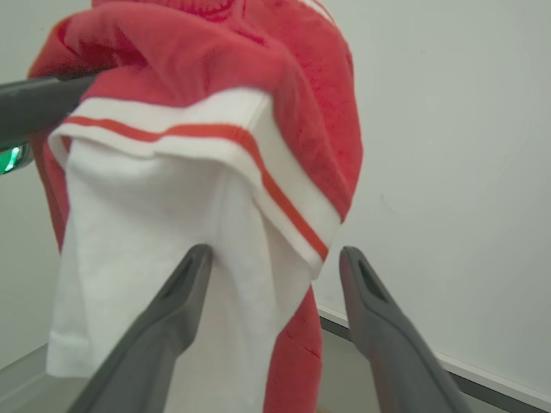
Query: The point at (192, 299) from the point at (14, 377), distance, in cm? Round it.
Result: 85 centimeters
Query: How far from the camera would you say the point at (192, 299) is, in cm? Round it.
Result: 8 centimeters
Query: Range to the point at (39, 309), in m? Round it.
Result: 0.65 meters
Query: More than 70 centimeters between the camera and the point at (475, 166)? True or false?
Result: False
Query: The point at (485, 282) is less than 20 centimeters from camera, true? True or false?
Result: False
